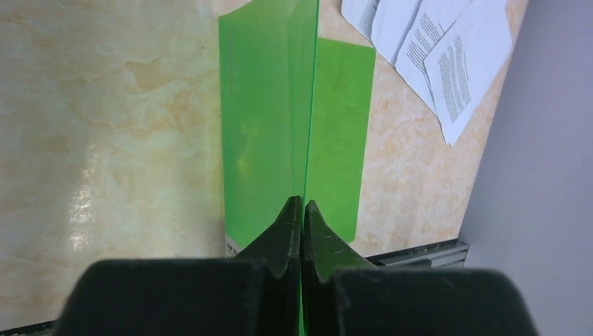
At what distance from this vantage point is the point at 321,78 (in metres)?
0.401

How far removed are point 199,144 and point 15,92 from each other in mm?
150

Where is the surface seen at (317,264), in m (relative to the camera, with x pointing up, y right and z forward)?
(-0.023, 0.004, 0.073)

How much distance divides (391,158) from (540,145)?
1.584 feet

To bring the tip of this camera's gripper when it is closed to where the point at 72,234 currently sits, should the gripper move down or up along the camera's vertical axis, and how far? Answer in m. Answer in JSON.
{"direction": "down", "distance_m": 0.042}

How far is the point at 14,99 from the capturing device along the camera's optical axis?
0.230 metres

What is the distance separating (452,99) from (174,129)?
1.767 ft

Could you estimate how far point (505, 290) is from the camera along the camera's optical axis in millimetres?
32

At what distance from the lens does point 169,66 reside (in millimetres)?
289

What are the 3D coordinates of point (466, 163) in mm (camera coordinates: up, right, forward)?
(11, 398, 723)

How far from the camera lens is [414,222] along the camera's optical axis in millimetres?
647

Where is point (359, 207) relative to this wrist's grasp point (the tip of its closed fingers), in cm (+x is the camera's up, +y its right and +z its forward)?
(-4.9, 10.0, 37.1)

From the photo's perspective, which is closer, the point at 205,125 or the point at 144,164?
the point at 144,164

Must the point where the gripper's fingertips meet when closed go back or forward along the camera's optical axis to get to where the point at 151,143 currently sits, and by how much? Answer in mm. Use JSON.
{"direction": "forward", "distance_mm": 148}

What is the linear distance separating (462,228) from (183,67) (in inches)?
34.37

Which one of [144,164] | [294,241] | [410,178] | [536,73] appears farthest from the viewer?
[536,73]

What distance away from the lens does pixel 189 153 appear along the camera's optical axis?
1.058 feet

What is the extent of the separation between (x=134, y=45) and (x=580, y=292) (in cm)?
95.8

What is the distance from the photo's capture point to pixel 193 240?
350 millimetres

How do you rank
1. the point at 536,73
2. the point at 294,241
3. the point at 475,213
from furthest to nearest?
the point at 475,213 > the point at 536,73 > the point at 294,241

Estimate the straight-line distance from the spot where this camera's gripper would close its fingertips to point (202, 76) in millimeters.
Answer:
221

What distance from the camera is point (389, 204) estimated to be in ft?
1.872

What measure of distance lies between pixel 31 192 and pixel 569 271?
97.6cm

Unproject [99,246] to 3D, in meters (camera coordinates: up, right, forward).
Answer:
(-0.077, -0.197, 0.292)

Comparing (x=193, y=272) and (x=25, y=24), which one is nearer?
(x=193, y=272)

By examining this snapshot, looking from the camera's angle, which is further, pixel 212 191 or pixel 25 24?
pixel 212 191

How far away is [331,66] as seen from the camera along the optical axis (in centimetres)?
40.5
